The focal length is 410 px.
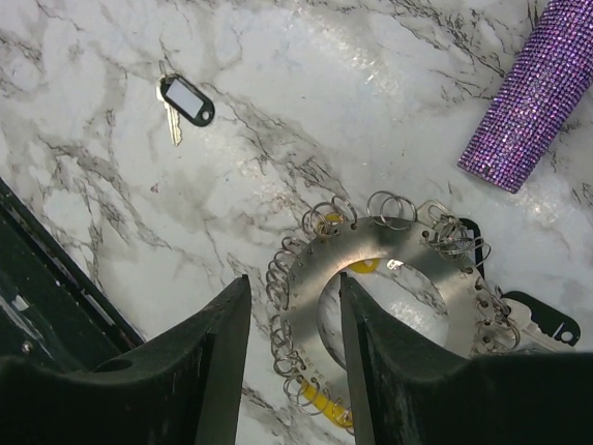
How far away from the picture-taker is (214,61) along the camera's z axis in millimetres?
292

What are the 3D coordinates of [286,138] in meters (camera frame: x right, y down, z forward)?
(-0.007, -0.057, 0.280)

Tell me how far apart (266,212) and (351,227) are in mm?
64

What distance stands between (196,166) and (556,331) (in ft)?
0.864

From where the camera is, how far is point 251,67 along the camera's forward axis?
0.283 meters

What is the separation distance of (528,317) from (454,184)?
0.297 ft

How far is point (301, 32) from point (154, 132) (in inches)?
5.27

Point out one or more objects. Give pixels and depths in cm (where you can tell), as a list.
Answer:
- black key (186, 99): 30.1 cm
- keyring (319, 293)

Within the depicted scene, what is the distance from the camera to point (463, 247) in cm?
24.2

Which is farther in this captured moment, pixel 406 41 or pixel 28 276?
pixel 28 276

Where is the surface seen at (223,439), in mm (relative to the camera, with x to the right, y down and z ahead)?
(-19, 56, 103)

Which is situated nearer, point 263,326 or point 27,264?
point 263,326

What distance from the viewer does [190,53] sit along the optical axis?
0.298 m

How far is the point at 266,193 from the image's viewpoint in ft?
0.950

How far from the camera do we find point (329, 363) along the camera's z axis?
0.282m

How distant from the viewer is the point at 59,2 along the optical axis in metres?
0.334

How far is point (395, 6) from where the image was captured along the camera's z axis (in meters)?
0.247

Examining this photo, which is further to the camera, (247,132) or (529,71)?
(247,132)
